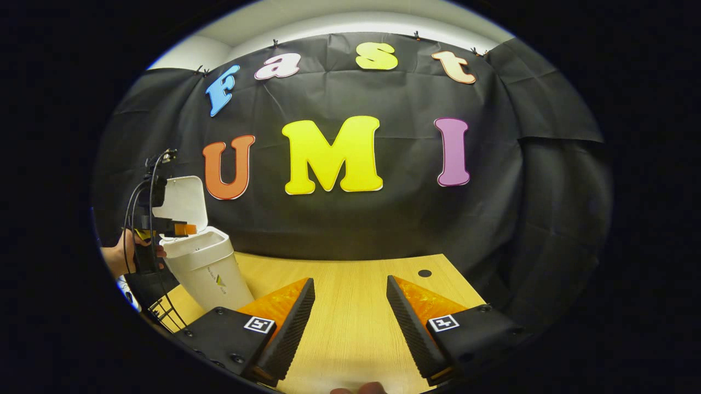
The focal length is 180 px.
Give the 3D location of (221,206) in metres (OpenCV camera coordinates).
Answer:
(-0.609, 0.020, 0.658)

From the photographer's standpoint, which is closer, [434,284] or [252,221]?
[434,284]

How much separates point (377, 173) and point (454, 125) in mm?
405

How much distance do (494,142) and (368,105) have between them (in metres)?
0.597

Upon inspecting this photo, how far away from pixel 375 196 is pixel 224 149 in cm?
71.3

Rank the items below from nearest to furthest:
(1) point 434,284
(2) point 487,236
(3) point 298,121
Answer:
(1) point 434,284 → (3) point 298,121 → (2) point 487,236

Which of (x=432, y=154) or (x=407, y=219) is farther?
(x=407, y=219)

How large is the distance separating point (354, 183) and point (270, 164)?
342mm

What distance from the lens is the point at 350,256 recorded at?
734 millimetres

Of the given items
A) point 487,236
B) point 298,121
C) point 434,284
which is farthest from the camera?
point 487,236

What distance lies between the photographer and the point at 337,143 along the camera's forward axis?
1.964 ft

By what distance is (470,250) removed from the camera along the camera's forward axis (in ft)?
2.284

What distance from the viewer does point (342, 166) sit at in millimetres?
617

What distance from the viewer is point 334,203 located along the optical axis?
2.123 feet

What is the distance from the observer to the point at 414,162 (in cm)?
59.7

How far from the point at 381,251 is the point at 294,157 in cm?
56.5

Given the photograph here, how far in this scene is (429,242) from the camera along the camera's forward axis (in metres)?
0.700

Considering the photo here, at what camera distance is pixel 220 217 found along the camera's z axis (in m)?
0.670

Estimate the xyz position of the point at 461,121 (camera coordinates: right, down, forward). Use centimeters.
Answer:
(45.9, -38.0, 54.8)

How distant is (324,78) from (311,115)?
8.77 inches

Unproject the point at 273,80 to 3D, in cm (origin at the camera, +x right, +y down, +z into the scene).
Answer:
(-35.5, -63.2, 54.9)

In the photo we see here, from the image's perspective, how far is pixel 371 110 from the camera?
0.575 meters

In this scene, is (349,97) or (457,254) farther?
(457,254)
